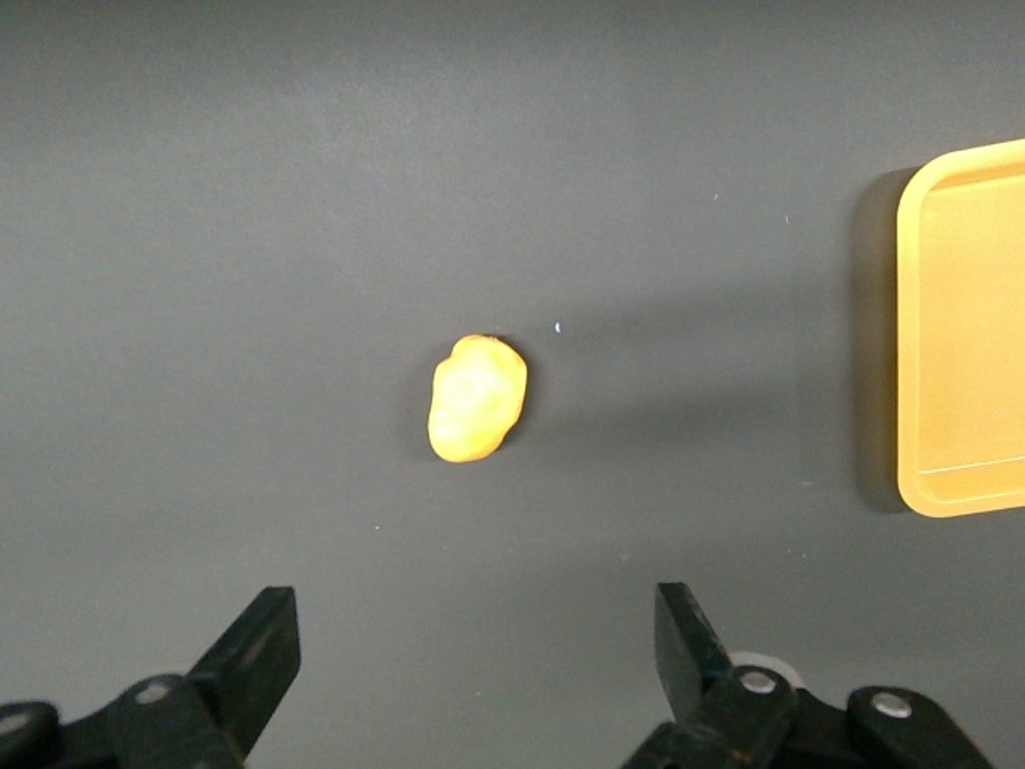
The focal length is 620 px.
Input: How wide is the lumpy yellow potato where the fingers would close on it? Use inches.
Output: ~2.4 in
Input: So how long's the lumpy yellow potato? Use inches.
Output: ~3.5 in
